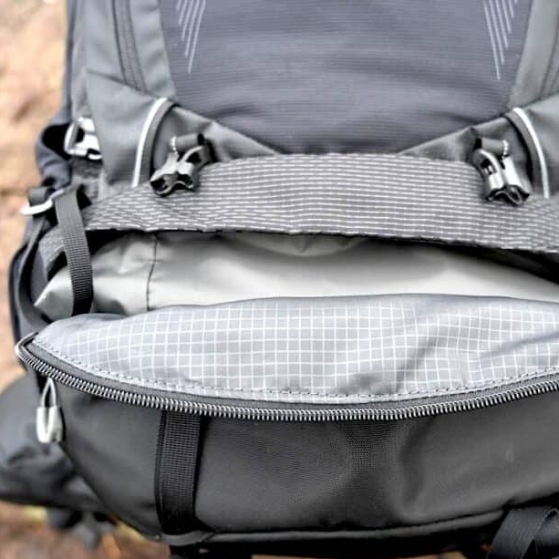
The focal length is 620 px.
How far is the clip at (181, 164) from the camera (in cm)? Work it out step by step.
Endpoints: (199, 133), (165, 196)
True span ≈ 3.7 cm
Span in pixels = sqrt((199 - 165)^2 + (196 - 133)^2) = 72 px
Distance = focal length * true span / span in pixels = 620 * 3.7 / 72 = 31.9 cm
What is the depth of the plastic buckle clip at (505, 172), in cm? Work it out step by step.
Endpoints: (480, 139), (514, 205)
True span ≈ 3.9 cm
Span in pixels = sqrt((514 - 480)^2 + (205 - 139)^2) = 74 px
Distance = focal length * true span / span in pixels = 620 * 3.9 / 74 = 32.7 cm
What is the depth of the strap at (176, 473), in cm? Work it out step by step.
Endpoints: (181, 412), (174, 535)
True span ≈ 6.2 cm
Span in pixels = sqrt((181 - 174)^2 + (535 - 412)^2) = 123 px
Distance = focal length * true span / span in pixels = 620 * 6.2 / 123 = 31.3 cm
